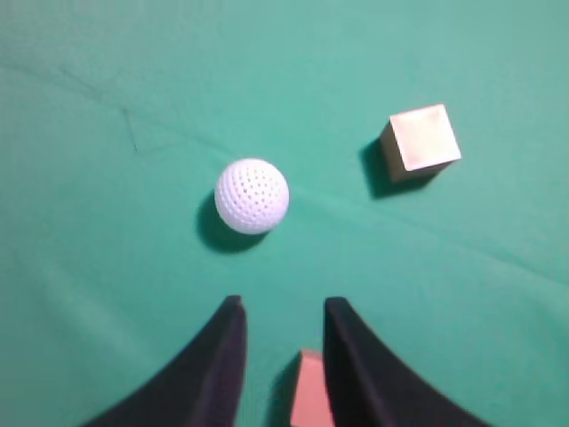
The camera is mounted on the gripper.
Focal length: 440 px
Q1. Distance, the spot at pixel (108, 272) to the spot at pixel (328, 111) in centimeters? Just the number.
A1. 16.5

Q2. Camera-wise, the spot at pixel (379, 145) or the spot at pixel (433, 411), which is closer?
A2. spot at pixel (433, 411)

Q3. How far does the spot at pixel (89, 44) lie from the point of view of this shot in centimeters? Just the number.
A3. 28.5

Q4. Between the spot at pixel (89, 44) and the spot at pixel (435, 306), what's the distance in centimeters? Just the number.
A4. 26.9

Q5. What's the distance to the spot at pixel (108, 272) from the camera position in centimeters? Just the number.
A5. 25.3

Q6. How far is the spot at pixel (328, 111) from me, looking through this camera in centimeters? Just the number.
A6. 27.8

